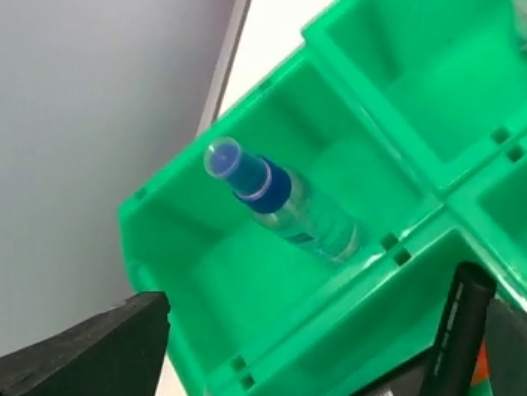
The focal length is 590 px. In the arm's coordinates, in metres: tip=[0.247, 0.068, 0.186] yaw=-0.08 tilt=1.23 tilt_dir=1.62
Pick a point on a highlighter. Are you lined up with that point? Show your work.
Highlighter: pixel (460, 332)
Going straight down, the gripper lands at: (431, 368)
Offset right in the image ≈ 0.016 m
Offset up in the image ≈ 0.013 m
Image right, in the arm's axes = (cos(yaw), sin(yaw)) = (cos(-0.08), sin(-0.08)) = (0.997, -0.080)
Image up, in the arm's axes = (-sin(yaw), cos(yaw)) = (0.080, 0.997)
Move = offset right * image right + offset up * image up = 0.016 * (0.997, -0.080) + 0.013 * (0.080, 0.997) = (0.017, 0.012) m
New position = tip + move = (0.247, 0.068) + (0.017, 0.012) = (0.264, 0.080) m
Length of the move = sqrt(0.017^2 + 0.012^2) = 0.021 m
Lined up (within 0.02 m)? 0.021 >= 0.02, so no
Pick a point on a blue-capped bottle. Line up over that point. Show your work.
Blue-capped bottle: pixel (288, 205)
Going straight down, the gripper lands at: (431, 368)
Offset right in the image ≈ -0.053 m
Offset up in the image ≈ 0.069 m
Image right, in the arm's axes = (cos(yaw), sin(yaw)) = (cos(-0.08), sin(-0.08)) = (0.997, -0.080)
Image up, in the arm's axes = (-sin(yaw), cos(yaw)) = (0.080, 0.997)
Move = offset right * image right + offset up * image up = -0.053 * (0.997, -0.080) + 0.069 * (0.080, 0.997) = (-0.047, 0.073) m
New position = tip + move = (0.247, 0.068) + (-0.047, 0.073) = (0.200, 0.141) m
Length of the move = sqrt((-0.047)^2 + 0.073^2) = 0.087 m
Lined up already (within 0.02 m)? 0.087 >= 0.02, so no
